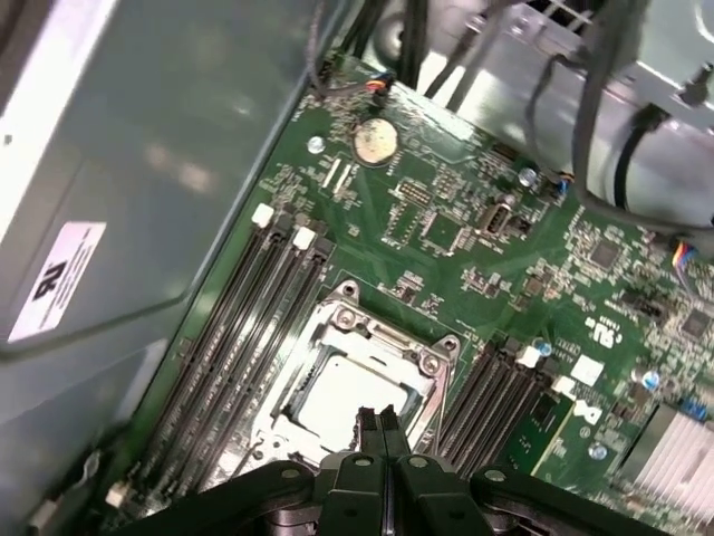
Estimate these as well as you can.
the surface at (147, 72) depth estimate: 4 in
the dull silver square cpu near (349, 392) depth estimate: 8 in
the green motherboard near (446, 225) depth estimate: 8 in
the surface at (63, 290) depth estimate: 4 in
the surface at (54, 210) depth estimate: 3 in
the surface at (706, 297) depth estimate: 8 in
